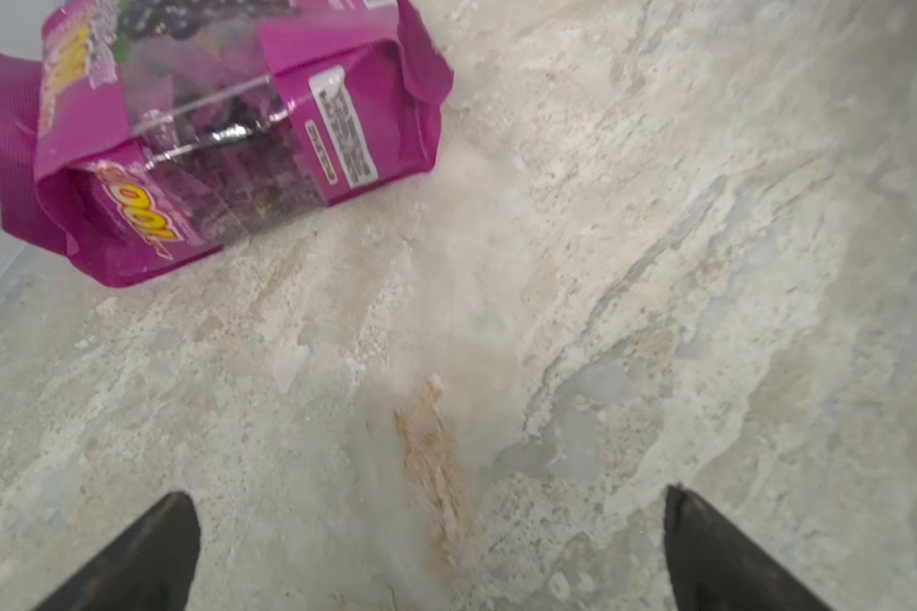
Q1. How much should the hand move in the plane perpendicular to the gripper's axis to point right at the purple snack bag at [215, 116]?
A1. Left by 7.5 centimetres, up by 4.6 centimetres.

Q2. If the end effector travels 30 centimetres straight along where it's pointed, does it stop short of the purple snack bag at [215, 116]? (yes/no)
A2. No.

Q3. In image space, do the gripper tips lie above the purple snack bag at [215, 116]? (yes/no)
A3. No.

